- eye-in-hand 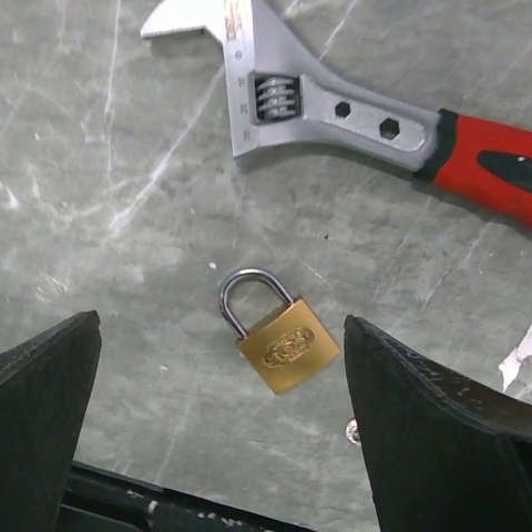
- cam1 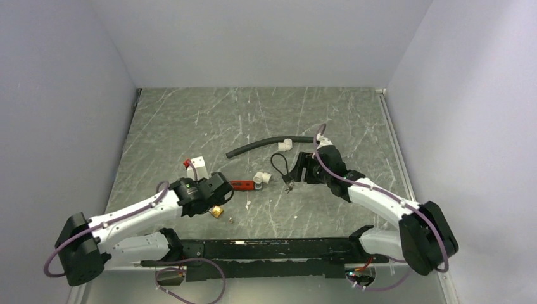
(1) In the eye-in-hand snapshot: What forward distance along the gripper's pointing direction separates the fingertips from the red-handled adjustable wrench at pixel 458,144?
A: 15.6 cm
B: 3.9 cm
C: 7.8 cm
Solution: C
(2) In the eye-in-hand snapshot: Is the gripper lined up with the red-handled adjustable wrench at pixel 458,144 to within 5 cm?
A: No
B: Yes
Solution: A
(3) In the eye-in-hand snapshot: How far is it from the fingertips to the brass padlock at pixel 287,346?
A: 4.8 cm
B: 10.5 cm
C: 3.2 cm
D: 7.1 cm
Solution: D
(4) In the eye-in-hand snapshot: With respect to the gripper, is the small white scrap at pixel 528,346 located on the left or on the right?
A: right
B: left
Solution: A
